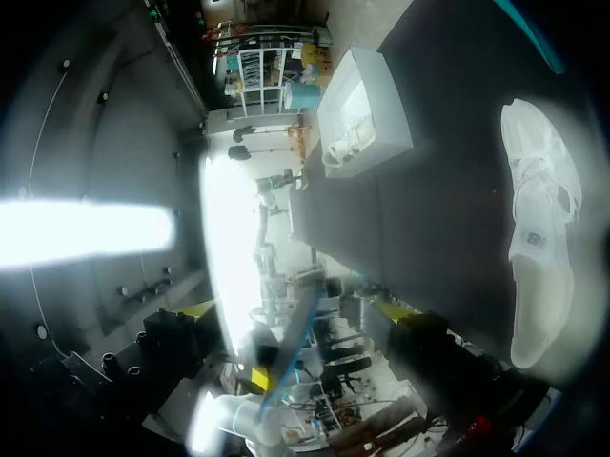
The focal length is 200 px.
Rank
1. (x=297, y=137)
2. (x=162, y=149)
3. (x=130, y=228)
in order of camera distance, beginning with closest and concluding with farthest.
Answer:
(x=130, y=228)
(x=162, y=149)
(x=297, y=137)

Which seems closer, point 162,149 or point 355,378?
point 355,378

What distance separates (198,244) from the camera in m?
4.525

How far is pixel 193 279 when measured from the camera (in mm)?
3651

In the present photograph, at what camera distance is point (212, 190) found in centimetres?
455.1

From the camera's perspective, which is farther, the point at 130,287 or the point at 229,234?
the point at 229,234

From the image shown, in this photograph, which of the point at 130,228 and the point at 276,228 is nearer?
the point at 130,228

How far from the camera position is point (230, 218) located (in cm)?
459.2

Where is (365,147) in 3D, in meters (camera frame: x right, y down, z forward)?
(0.147, -0.184, 0.397)

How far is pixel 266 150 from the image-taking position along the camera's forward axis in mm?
4573

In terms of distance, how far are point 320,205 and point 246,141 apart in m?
4.148

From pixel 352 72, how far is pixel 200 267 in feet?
16.537

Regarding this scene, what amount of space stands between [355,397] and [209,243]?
451.8cm

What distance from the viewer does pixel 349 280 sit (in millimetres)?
2366

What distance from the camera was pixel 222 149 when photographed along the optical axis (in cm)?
454.6

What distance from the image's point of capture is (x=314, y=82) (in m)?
2.448

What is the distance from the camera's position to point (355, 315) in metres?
1.843

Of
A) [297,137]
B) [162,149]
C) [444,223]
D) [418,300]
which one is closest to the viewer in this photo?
[444,223]

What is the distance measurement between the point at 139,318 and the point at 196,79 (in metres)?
4.936

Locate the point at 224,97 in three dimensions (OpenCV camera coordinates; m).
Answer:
(-2.026, -3.672, 4.382)

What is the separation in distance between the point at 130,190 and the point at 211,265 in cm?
277.9

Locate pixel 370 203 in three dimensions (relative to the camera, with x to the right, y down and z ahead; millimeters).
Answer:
(231, -89, 614)

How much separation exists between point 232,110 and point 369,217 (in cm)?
535.9
